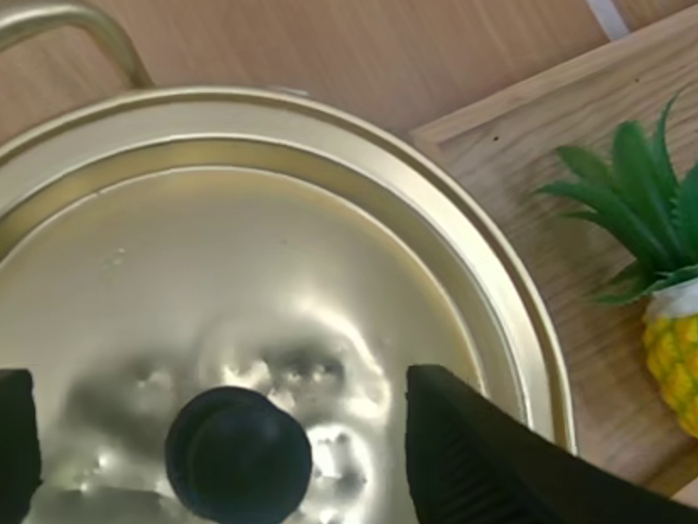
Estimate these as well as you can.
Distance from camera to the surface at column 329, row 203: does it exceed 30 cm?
No.
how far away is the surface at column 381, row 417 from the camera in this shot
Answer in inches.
Around 6.3 in.
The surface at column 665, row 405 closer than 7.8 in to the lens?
No.
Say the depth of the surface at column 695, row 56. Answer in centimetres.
Around 29.5 cm.
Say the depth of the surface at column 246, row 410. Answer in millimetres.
Around 124 mm.
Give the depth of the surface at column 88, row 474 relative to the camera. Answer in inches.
Around 5.4 in.
